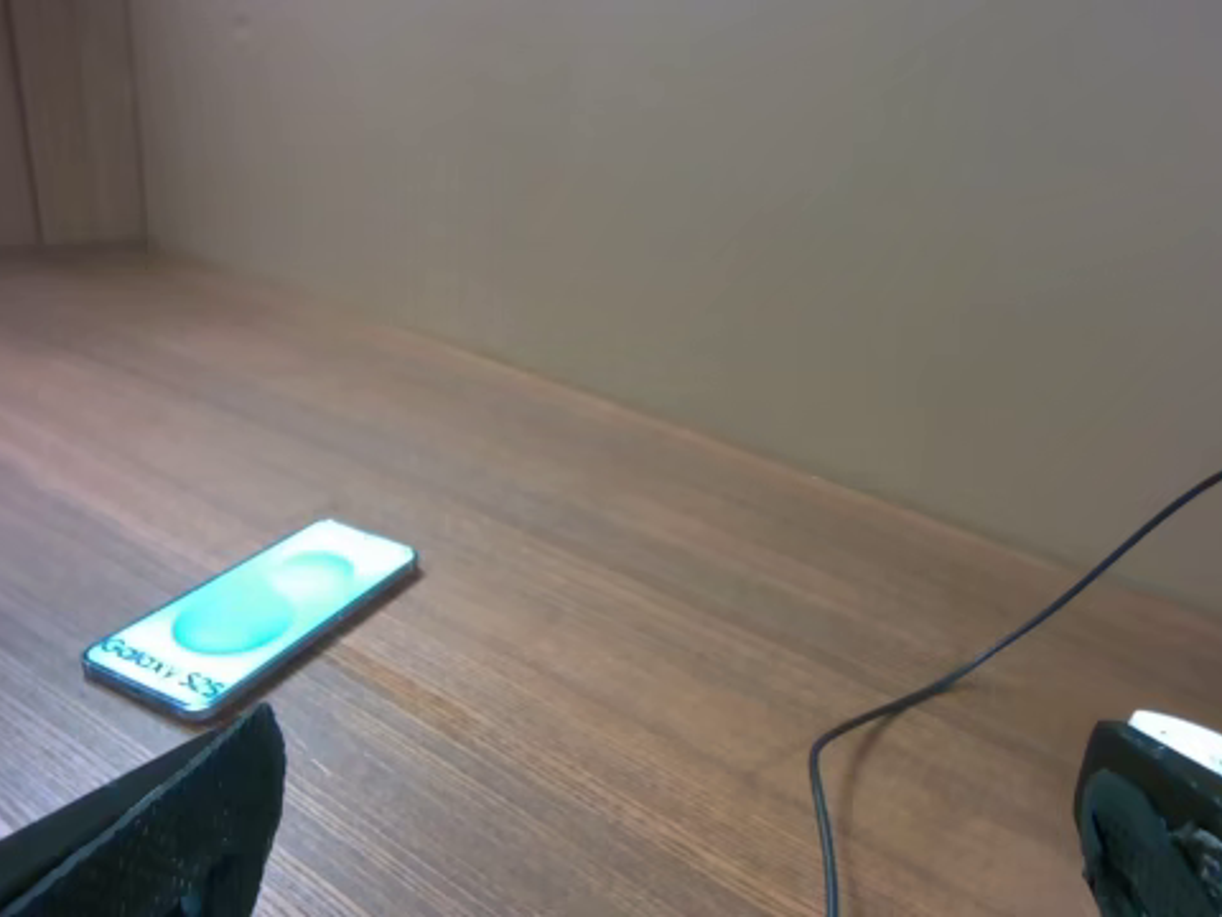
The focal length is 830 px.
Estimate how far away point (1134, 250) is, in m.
0.514
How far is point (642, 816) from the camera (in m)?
0.323
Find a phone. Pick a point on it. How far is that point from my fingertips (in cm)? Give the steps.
Where the fingertips would meet: at (680, 759), depth ≈ 9.5 cm
Phone: at (194, 653), depth ≈ 35.2 cm
Ahead = object depth - fingertip depth = 35.2 - 9.5 = 25.7 cm
Right of the fingertips ≈ -20.9 cm
Down from the fingertips ≈ 5.0 cm
Total distance = √(ahead² + right² + down²) = √(25.7² + (-20.9)² + 5.0²) = 33.5 cm
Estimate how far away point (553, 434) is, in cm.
64.2
